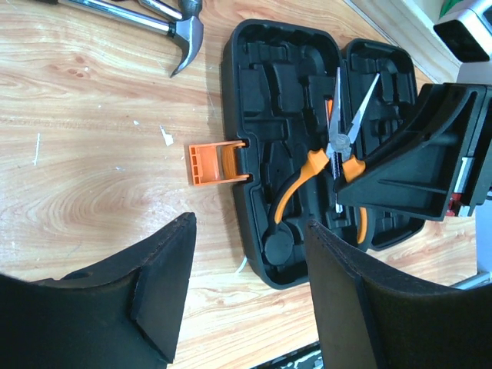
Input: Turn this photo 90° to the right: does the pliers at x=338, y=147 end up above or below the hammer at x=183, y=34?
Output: below
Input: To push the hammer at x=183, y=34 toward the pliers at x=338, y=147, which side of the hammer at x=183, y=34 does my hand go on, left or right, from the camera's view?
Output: left
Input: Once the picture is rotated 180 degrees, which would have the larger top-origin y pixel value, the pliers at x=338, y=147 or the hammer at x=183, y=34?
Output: the hammer
